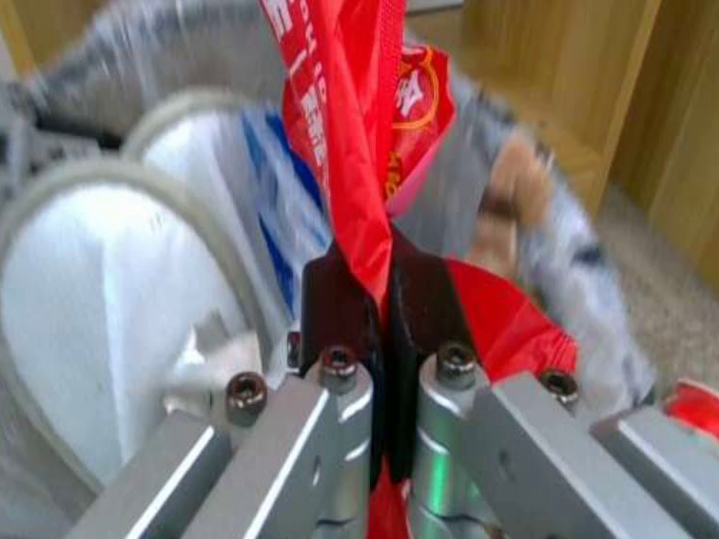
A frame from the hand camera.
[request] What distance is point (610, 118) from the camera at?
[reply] That's 51 cm.
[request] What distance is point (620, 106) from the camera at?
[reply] That's 50 cm.
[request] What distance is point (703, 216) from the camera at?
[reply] That's 53 cm.
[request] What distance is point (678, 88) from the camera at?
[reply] That's 54 cm.
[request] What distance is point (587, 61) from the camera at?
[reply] That's 53 cm.
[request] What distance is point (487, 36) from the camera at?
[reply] That's 73 cm.
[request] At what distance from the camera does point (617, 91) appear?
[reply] Approximately 50 cm.
